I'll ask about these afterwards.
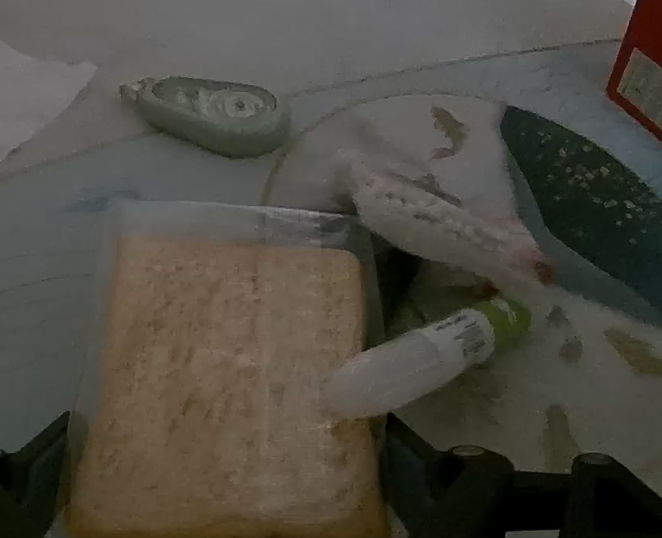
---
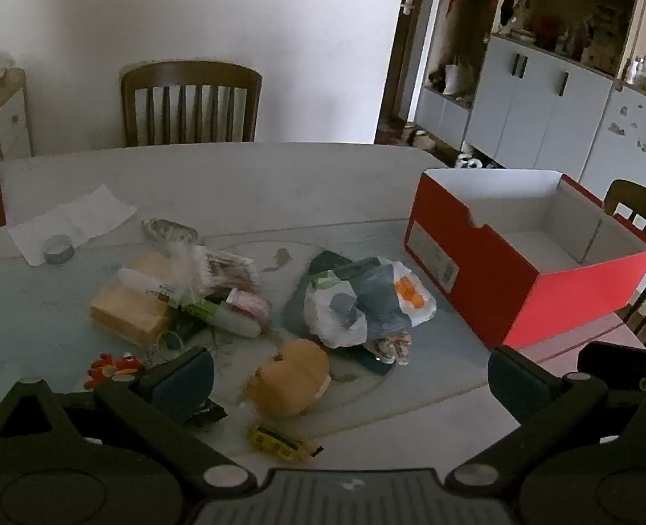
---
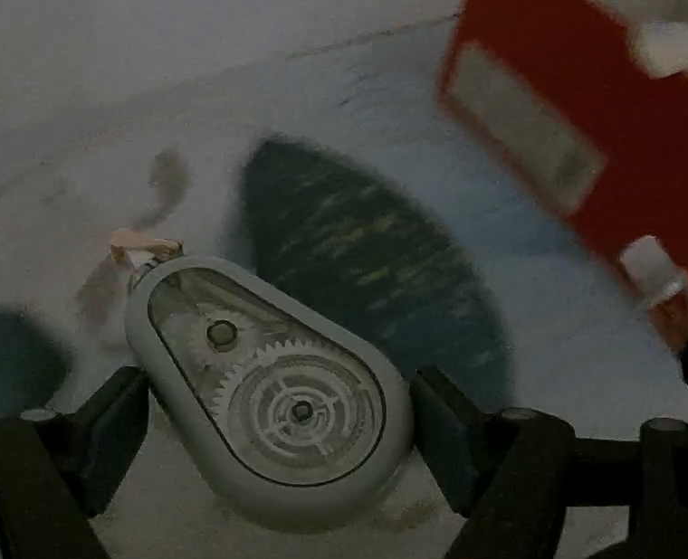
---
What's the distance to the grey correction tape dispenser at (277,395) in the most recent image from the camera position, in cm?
14.7
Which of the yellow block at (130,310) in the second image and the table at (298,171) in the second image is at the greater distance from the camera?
table
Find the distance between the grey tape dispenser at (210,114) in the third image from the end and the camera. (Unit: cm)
28.8
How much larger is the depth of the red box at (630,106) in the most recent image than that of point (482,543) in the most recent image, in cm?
20.2
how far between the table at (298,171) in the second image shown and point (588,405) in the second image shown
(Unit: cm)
65.5
